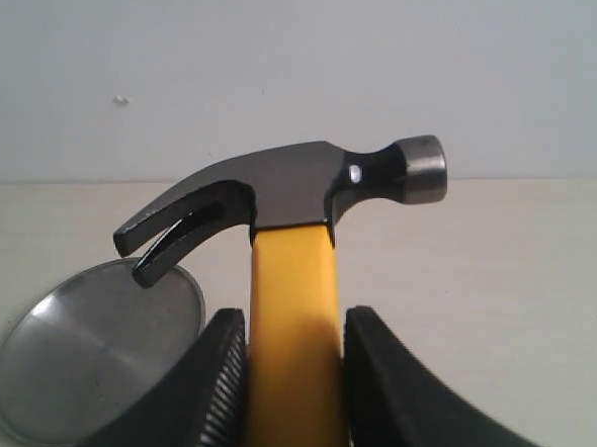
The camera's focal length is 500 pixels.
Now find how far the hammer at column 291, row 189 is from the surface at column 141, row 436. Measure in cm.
roughly 7.0 cm

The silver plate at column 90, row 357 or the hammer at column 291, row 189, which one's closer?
It looks like the hammer is nearer.

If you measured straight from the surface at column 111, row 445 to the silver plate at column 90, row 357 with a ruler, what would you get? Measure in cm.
Approximately 47.9 cm.

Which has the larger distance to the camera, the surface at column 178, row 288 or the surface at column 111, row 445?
Farther: the surface at column 178, row 288

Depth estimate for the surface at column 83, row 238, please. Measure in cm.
Looks like 65.3 cm.

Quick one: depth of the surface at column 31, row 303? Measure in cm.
The camera is 57.6 cm from the surface at column 31, row 303.

